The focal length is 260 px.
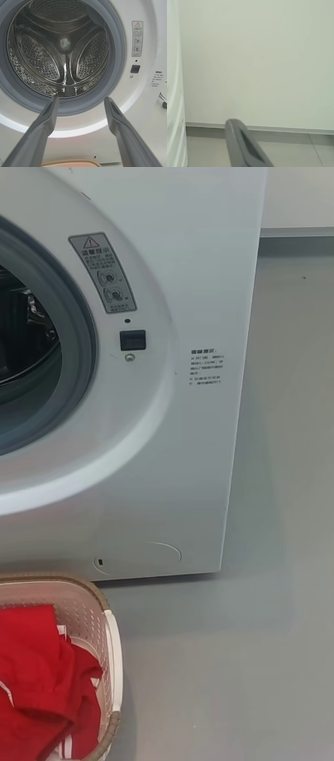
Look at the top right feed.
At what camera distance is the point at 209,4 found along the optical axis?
84.0 cm

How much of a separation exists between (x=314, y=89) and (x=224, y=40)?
0.341 meters

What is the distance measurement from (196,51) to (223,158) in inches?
15.47

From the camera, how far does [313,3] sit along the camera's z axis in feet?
2.851

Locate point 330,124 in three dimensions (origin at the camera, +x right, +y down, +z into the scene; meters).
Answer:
(0.268, 0.148, 1.013)

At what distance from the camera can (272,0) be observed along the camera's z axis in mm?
856

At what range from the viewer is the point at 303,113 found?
0.990m

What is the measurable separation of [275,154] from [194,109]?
33.8 cm

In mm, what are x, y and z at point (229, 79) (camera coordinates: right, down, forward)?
(-76, -14, 927)

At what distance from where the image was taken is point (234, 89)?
94.0 cm

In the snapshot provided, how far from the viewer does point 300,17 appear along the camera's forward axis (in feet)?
2.888

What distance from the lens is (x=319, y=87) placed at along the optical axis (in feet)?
3.152

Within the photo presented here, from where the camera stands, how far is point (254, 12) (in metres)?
0.861

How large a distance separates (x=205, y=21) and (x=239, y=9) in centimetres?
11.1

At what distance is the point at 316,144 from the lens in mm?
1069

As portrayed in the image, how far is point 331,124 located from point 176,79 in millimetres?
610

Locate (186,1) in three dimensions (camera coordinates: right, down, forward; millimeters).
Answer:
(-202, -262, 830)
